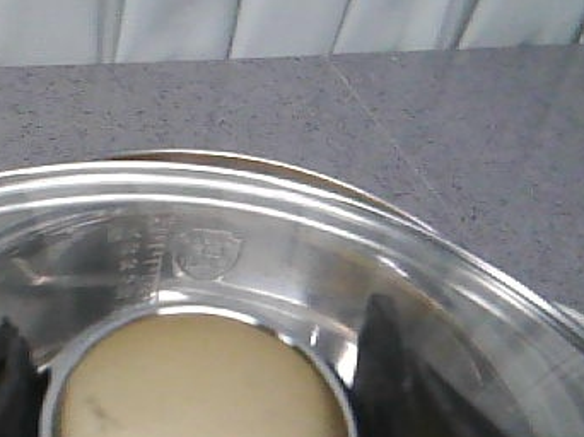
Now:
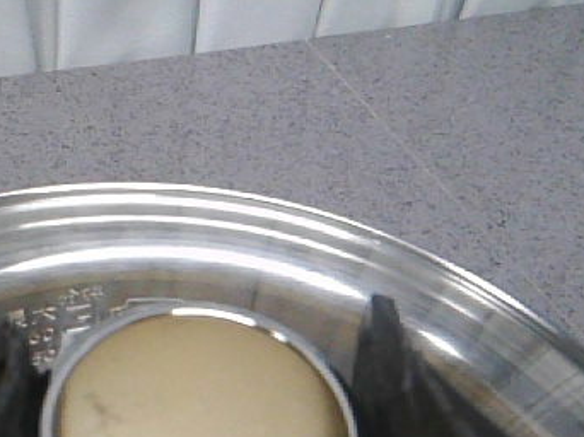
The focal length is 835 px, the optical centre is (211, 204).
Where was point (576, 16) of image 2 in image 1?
[558, 54]
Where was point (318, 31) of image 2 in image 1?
[335, 49]
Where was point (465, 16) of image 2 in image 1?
[462, 46]
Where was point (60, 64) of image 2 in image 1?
[117, 58]
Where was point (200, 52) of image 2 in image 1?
[234, 58]
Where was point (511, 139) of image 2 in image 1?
[489, 151]
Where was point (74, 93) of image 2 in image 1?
[128, 82]
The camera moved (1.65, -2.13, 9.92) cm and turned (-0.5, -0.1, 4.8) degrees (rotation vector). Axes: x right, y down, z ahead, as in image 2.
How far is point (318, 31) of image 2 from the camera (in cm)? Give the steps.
Match in image 1: (335, 49)
Lens distortion: small
Corrected for the turn = (335, 49) rotated by (0.5, 0.1, -4.8) degrees = (323, 31)
Parallax in x = 323 − 318 = 5 px, too small to triangulate
Estimated depth ≈ 59.8 cm
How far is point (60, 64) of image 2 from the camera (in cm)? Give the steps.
Match in image 1: (117, 58)
Lens distortion: small
Corrected for the turn = (117, 58) rotated by (0.5, 0.1, -4.8) degrees = (106, 59)
Parallax in x = 106 − 60 = 46 px
Pixels from centre = 106 − 211 = -105 px
Depth = (focal length × move right − pixels from centre × move ahead) / parallax = (835 × 1.65 − (-105) × 9.92) / 46 = (1377.75 − (-1041.6)) / 46 = 2419.35 / 46 = 52.6 cm
